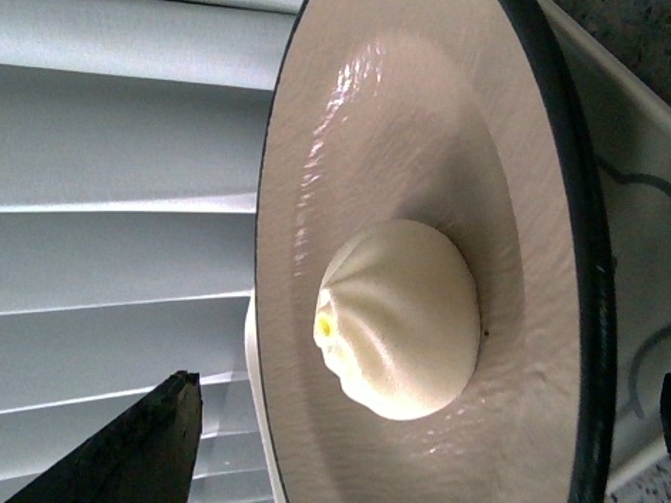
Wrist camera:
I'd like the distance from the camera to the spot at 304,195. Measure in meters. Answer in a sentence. The spot at 304,195 lies at roughly 0.263m from the camera.
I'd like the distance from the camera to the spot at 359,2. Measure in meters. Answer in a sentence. The spot at 359,2 lies at roughly 0.179m from the camera.
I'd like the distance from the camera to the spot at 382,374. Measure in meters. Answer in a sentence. The spot at 382,374 lies at roughly 0.155m from the camera.
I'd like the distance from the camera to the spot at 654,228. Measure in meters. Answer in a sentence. The spot at 654,228 lies at roughly 0.124m from the camera.
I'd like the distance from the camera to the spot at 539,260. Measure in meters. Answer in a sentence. The spot at 539,260 lies at roughly 0.098m from the camera.
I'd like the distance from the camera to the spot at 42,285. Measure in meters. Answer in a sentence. The spot at 42,285 lies at roughly 0.485m from the camera.
